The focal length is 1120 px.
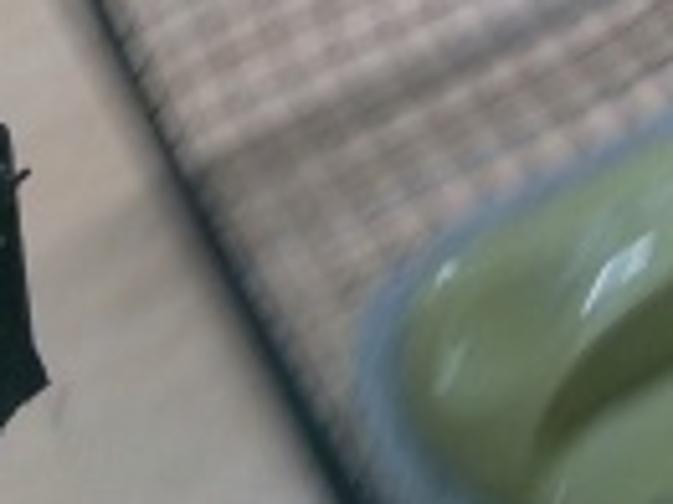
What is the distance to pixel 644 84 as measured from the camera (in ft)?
0.85

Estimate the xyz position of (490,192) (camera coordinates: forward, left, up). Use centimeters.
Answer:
(24.9, -3.5, 1.4)

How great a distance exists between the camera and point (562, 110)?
0.845ft

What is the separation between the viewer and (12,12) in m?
0.30

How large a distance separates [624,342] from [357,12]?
0.13 m

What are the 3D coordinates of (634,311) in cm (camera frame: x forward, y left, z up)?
(17.3, -4.6, -0.9)

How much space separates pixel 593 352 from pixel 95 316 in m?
0.12

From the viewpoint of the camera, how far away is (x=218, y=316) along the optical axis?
0.803 ft

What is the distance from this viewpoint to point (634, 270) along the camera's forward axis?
0.573ft

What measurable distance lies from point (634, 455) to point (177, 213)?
0.12 meters

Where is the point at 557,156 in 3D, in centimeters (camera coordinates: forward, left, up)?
(25.1, -5.0, 2.2)

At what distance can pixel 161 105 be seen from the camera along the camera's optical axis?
270 millimetres

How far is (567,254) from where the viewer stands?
0.18 metres

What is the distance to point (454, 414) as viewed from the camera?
18.0cm

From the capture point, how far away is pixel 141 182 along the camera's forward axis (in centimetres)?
26.5

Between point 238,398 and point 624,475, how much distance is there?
8.5cm
